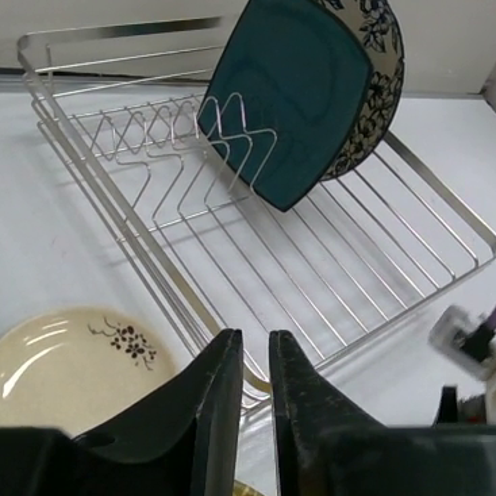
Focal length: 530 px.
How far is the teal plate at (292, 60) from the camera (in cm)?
51.3
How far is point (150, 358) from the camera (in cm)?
43.9
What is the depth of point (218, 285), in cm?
51.2
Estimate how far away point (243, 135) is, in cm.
55.0
